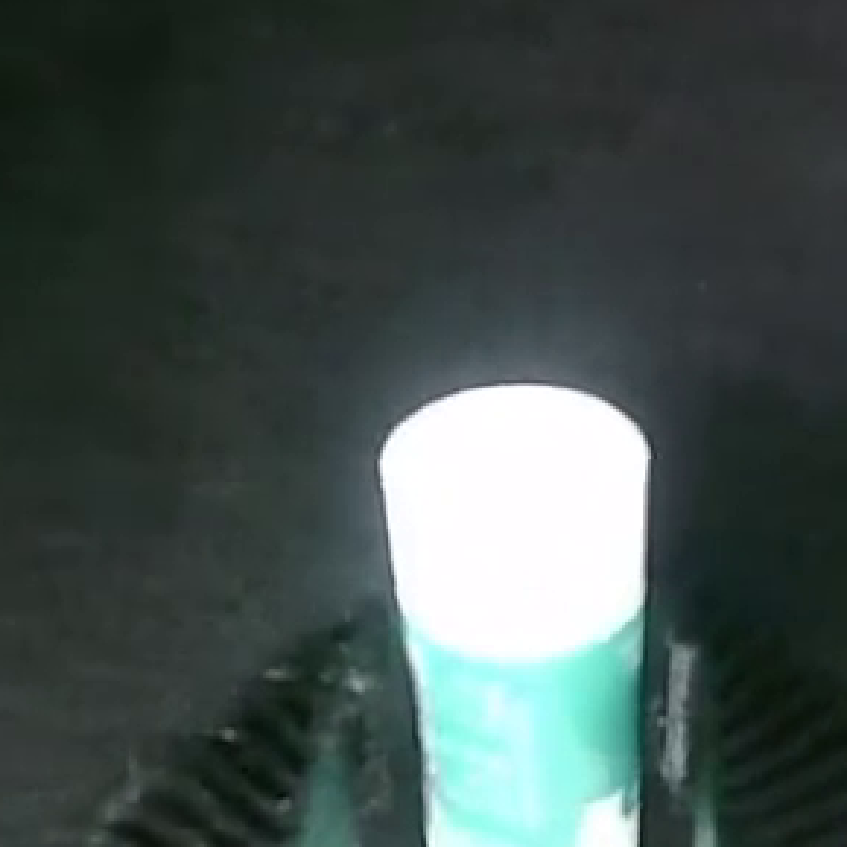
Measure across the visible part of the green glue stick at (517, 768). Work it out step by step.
Physical size: about 1.9 cm
Endpoints: (424, 768), (638, 768)
Apparent size = 638 - 424 = 214 px
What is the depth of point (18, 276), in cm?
11.4
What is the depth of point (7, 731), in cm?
14.3
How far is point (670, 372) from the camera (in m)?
0.112
